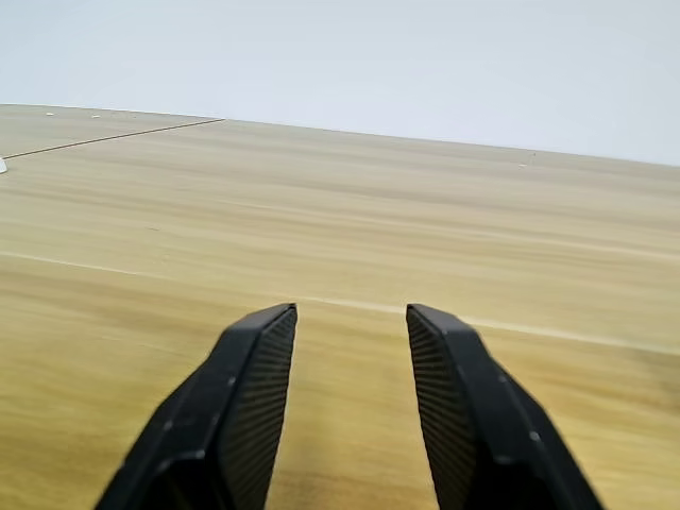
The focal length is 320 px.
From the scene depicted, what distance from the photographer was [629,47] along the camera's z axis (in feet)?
1.403

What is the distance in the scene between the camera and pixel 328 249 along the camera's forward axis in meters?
0.229

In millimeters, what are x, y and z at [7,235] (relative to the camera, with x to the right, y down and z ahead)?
(-225, -25, 210)

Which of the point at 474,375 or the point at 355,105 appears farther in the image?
the point at 355,105

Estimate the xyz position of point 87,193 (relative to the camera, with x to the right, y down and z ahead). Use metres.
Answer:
(-0.223, -0.068, 0.275)

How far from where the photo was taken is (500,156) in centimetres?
51.9

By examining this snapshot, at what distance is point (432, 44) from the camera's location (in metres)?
0.457

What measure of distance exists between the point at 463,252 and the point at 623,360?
112 mm

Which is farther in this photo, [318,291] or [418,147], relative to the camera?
[418,147]

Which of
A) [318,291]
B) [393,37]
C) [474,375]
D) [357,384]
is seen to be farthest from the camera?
[393,37]

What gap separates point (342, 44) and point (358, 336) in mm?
483

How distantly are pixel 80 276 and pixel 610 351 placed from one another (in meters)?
0.286

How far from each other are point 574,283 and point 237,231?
9.37 inches

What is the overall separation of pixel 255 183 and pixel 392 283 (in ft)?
0.672

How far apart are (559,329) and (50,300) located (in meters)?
0.266

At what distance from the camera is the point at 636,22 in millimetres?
410

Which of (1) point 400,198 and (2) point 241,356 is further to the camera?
(1) point 400,198

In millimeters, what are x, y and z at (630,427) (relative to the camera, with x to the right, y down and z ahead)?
(113, 62, 128)

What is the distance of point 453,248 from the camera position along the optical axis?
0.244m

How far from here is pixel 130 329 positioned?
151 millimetres

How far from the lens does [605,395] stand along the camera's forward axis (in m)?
0.139

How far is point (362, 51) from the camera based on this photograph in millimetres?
473

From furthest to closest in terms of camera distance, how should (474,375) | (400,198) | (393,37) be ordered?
(393,37), (400,198), (474,375)
